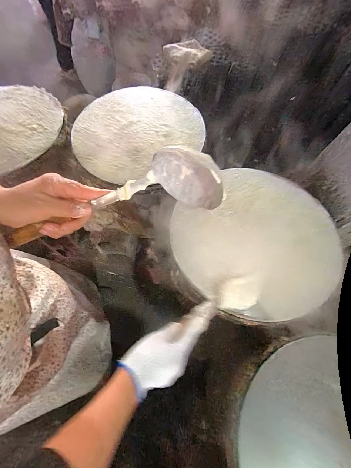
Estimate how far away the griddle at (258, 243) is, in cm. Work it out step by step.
Edge pixels: (169, 246), (341, 246)
Actual span ≈ 40.3 cm
Span in the image = 341 - 169 = 172 px
Focal length ≈ 220 px
Depth = focal length * actual span / span in the image = 220 * 40.3 / 172 = 51.5 cm
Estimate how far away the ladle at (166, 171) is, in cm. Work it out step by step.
Edge pixels: (8, 235), (223, 194)
Actual span ≈ 29.0 cm
Span in the image = sqrt((223 - 8)^2 + (235 - 194)^2) = 219 px
Depth = focal length * actual span / span in the image = 220 * 29.0 / 219 = 29.1 cm
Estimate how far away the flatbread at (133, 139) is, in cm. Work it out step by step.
Edge pixels: (78, 160), (197, 109)
Actual span ≈ 39.5 cm
Span in the image = sqrt((197 - 78)^2 + (160 - 109)^2) = 129 px
Depth = focal length * actual span / span in the image = 220 * 39.5 / 129 = 67.4 cm
